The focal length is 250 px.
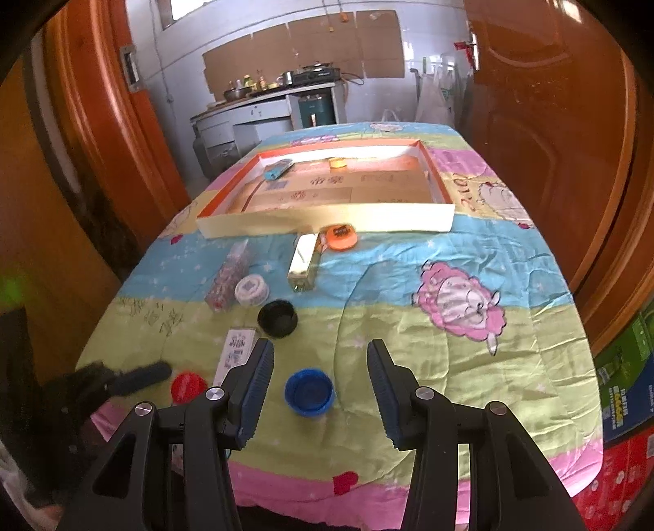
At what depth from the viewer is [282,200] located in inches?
12.84

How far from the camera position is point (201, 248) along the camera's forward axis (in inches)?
11.58

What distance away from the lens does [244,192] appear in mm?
371

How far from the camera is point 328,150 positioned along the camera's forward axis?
1.342ft

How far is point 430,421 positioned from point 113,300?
1.224 feet

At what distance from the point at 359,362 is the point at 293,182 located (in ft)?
0.936

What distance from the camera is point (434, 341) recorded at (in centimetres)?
16.2

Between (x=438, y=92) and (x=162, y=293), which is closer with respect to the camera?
(x=162, y=293)

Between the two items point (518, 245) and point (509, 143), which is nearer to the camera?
point (518, 245)

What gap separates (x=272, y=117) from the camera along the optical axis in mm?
1539

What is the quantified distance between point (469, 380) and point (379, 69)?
7.380 ft

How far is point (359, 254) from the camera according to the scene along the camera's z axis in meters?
0.233

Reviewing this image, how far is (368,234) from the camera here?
0.253m

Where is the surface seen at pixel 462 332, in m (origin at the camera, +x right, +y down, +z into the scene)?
(0.103, 0.038, 0.162)

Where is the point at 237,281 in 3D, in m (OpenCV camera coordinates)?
(-0.080, 0.002, 0.229)

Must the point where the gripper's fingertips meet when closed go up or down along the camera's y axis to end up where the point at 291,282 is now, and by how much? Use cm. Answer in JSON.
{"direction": "up", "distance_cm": 3.4}

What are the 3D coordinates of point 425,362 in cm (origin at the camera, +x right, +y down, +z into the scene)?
(6.9, 5.6, 15.3)

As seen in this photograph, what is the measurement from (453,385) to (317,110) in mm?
1914

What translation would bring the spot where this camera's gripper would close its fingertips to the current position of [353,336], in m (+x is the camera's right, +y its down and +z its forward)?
(0.021, 0.004, 0.048)

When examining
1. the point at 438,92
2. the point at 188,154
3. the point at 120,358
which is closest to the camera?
the point at 120,358

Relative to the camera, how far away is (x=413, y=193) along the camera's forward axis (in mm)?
290

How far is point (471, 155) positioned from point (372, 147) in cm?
20.2

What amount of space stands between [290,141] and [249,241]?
1.409 ft

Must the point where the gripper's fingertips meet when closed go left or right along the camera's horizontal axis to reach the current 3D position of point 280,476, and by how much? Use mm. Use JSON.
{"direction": "left", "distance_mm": 26}

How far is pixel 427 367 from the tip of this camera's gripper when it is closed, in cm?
7.5

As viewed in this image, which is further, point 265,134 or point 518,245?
point 265,134

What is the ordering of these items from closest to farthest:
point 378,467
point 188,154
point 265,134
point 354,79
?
1. point 378,467
2. point 354,79
3. point 265,134
4. point 188,154
